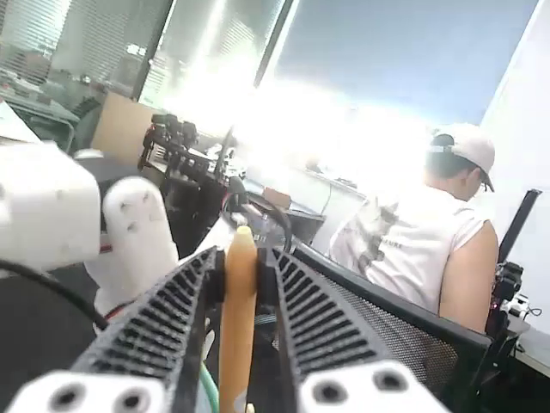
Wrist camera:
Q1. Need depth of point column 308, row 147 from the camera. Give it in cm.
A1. 299.1 cm.

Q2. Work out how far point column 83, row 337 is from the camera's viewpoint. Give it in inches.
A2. Point column 83, row 337 sits about 19.2 in away.

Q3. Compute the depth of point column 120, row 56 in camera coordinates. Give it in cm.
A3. 270.2 cm.

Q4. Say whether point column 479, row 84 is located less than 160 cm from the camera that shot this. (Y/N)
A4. N

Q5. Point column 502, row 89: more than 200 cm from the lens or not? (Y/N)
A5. Y

